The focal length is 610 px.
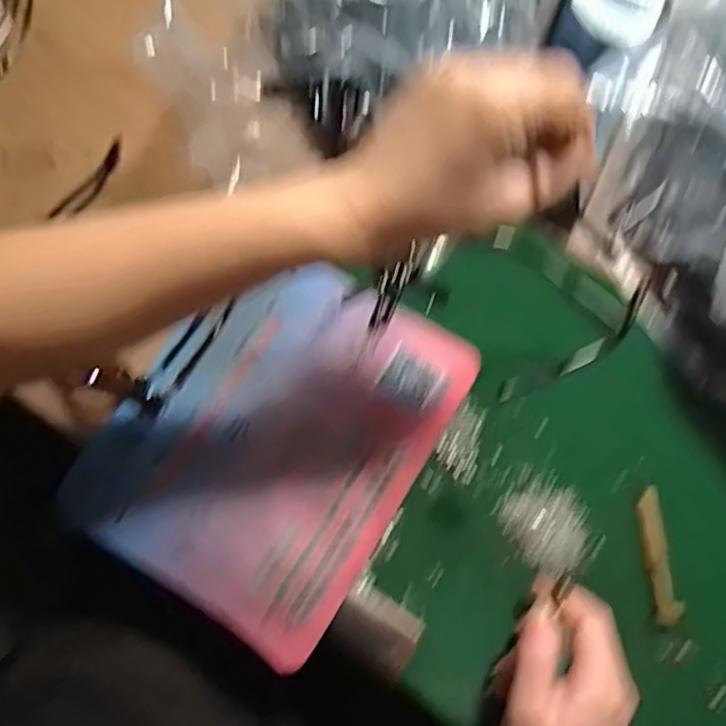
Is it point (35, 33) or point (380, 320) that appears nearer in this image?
point (380, 320)

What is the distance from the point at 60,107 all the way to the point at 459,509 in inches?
17.17

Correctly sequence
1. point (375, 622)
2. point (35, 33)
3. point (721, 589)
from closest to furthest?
point (375, 622)
point (721, 589)
point (35, 33)

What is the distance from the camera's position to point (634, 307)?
0.430m

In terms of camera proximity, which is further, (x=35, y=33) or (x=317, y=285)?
(x=35, y=33)

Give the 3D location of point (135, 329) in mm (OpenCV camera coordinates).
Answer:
(-105, -15, 282)

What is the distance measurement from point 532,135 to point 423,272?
7.82 inches

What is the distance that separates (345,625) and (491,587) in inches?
3.76

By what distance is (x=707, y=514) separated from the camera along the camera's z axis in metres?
0.434

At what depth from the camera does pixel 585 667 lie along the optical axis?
1.052 feet

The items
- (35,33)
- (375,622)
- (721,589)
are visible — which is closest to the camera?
(375,622)

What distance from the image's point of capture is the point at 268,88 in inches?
18.97

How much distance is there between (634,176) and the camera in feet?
1.449

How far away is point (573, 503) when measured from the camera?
1.303 ft

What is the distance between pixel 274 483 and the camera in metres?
0.403

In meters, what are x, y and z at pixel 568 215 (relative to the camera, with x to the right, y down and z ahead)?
(0.153, -0.110, 0.450)

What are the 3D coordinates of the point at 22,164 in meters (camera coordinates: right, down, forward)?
(-0.269, -0.157, 0.483)

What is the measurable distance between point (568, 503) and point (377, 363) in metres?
0.158

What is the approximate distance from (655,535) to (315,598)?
220 mm

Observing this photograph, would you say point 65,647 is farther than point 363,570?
Yes

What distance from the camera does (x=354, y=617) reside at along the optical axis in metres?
0.377

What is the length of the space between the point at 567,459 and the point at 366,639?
177 millimetres

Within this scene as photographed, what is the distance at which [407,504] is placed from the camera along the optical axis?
0.398 meters
